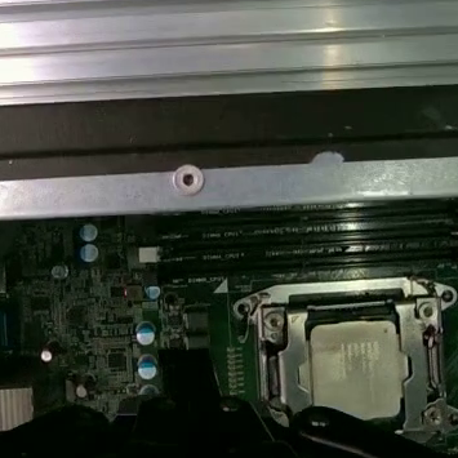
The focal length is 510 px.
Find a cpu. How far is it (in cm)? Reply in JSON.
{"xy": [354, 367], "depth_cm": 22.3}
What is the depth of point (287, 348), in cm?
22.5
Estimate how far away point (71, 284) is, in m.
0.230
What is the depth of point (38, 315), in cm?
22.9
